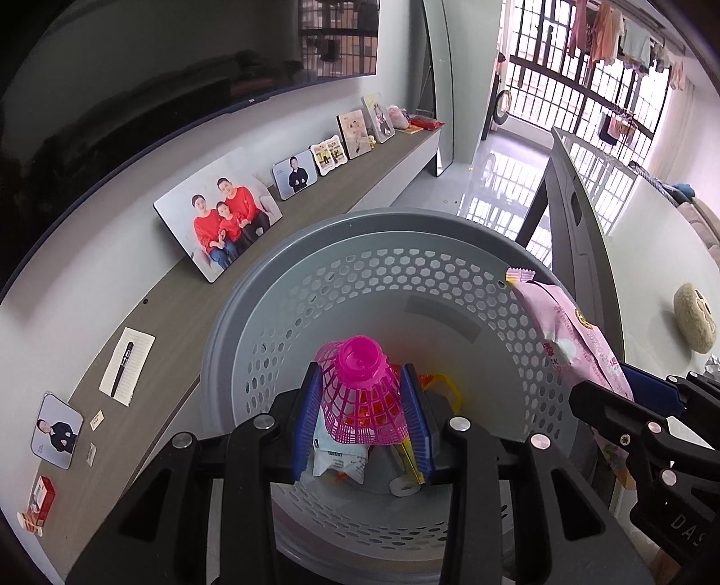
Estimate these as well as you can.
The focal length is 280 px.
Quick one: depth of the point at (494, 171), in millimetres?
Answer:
1948 millimetres
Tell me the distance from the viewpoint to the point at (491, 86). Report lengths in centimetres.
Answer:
147.8 centimetres
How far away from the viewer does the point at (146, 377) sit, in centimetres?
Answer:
44.1 centimetres
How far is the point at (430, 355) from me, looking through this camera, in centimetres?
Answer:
32.8 centimetres
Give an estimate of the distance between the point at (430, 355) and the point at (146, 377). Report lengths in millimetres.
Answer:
563 millimetres
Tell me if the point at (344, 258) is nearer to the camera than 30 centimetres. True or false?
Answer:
true
